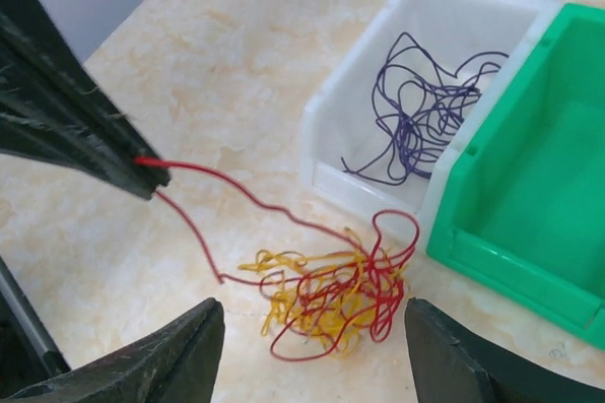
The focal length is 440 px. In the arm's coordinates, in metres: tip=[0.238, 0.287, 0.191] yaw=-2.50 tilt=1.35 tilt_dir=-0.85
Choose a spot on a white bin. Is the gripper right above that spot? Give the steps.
White bin: at (461, 27)
Spot straight below the gripper: (402, 388)
Offset right in the image ≈ 0.076 m
Offset up in the image ≈ 0.253 m
Image right, in the arm's axes = (cos(yaw), sin(yaw)) = (cos(-2.50), sin(-2.50)) = (-0.801, -0.598)
Image up, in the arm's axes = (-sin(yaw), cos(yaw)) = (0.598, -0.801)
Move = offset right × image right + offset up × image up = 0.076 × (-0.801, -0.598) + 0.253 × (0.598, -0.801) = (0.090, -0.248) m
Target = tip + move = (0.238, 0.287) + (0.090, -0.248) = (0.328, 0.039) m
Length of the move = √(0.090² + (-0.248)²) = 0.264 m
Lined up (within 0.02 m)? 0.264 ≥ 0.02, so no
